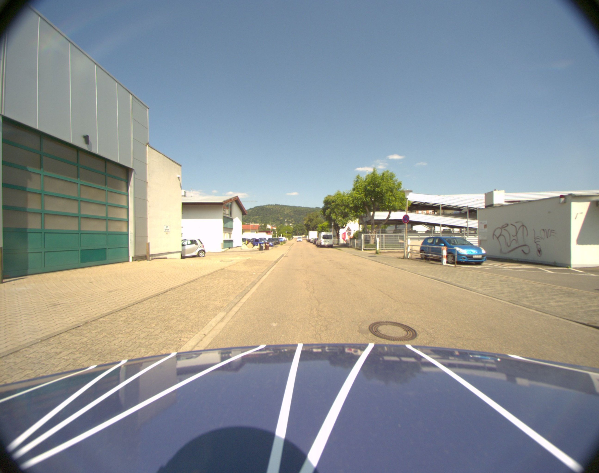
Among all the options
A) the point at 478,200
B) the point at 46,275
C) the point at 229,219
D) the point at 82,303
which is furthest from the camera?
the point at 478,200

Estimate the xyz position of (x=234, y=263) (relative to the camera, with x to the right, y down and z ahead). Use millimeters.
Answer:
(-4024, 1504, 12822)

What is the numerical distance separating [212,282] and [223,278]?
0.90m

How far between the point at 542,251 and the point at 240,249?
24.9m

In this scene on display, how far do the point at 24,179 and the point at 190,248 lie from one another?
33.7ft

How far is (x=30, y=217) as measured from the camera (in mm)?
6828

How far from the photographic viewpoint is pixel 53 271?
7438 mm

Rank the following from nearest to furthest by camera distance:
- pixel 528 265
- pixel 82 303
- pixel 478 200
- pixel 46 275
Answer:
pixel 82 303, pixel 46 275, pixel 528 265, pixel 478 200

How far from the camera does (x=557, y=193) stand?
33129 mm

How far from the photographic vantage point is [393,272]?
992 centimetres

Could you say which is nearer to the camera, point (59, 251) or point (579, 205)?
point (59, 251)

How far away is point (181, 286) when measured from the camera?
6.84 meters

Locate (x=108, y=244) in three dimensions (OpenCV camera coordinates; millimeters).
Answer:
(-8786, 237, 9601)

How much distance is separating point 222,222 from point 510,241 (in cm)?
2371

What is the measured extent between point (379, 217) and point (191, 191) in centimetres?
2690

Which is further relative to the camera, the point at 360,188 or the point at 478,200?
the point at 478,200

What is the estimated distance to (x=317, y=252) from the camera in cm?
2345

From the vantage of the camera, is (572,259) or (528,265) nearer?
(572,259)

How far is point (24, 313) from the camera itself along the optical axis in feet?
13.7

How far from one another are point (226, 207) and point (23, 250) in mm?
18511

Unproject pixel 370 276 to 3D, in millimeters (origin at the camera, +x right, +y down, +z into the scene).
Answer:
(2987, 1611, 8967)

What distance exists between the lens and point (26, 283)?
6.42 m

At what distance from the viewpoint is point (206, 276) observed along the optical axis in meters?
8.60
